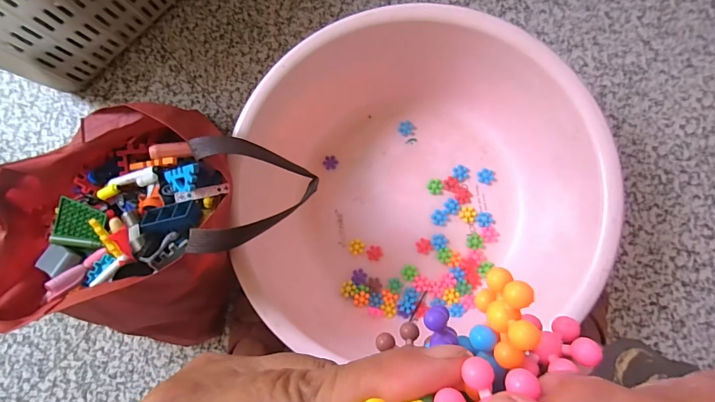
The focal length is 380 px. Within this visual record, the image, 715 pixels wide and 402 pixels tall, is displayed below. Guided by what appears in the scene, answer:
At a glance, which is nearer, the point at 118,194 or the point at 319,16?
the point at 118,194

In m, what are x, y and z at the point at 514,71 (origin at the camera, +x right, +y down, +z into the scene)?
(0.218, -0.181, 0.536)

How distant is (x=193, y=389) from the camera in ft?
0.327

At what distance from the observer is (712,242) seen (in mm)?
614

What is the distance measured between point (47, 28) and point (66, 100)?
0.208 m

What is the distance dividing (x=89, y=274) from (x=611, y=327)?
0.759 metres

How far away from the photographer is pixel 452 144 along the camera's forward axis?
661mm

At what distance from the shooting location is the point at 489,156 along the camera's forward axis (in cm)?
65.1

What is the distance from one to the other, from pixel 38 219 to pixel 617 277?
34.52 inches

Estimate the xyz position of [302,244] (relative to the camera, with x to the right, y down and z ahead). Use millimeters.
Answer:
(-90, 73, 626)

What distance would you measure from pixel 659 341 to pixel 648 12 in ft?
1.798

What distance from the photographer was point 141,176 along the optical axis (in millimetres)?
466

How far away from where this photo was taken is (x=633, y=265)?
0.614 metres

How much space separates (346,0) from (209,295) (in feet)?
1.889

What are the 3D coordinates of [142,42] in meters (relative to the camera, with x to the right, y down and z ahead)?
(-0.431, -0.318, 0.753)

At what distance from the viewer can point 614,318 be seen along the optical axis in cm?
60.4

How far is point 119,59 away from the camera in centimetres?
74.6

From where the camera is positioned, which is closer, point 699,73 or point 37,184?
point 37,184

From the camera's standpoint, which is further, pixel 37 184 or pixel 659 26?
pixel 659 26

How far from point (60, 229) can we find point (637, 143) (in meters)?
0.880

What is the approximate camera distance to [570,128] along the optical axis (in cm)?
51.1
